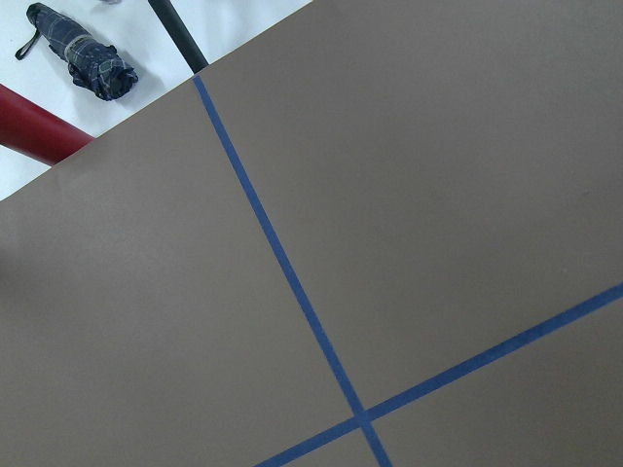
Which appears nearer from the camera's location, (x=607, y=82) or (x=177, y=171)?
(x=607, y=82)

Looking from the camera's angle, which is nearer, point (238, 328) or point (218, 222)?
point (238, 328)

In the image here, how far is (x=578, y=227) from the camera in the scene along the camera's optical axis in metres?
0.37

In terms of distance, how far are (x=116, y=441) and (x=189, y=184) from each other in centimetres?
26.6

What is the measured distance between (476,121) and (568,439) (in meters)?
0.27

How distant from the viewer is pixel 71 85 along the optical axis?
0.69m

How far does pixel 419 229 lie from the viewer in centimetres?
40.8

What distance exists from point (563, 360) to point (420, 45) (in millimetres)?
313

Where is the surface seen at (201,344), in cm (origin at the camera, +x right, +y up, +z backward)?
(-10.8, -10.6, -44.0)

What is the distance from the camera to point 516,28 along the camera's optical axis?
0.42 meters

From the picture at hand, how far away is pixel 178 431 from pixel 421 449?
22.4 centimetres

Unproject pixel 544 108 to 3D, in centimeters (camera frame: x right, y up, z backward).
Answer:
(20.6, 11.3, -40.1)

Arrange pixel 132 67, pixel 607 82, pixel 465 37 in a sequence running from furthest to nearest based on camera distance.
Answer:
pixel 132 67
pixel 465 37
pixel 607 82

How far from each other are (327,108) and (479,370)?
0.921 feet

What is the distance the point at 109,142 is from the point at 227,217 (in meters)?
0.18

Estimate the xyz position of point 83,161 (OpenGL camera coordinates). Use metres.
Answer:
(-0.263, 0.087, -0.521)

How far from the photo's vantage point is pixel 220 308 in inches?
17.39

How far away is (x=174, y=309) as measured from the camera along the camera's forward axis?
45.4 centimetres

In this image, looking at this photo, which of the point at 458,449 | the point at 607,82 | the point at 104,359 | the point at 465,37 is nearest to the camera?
the point at 458,449

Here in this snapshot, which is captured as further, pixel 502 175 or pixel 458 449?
pixel 502 175

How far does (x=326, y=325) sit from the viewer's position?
41.2 cm

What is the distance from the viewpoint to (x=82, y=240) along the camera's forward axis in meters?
0.50

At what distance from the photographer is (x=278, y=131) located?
464 mm
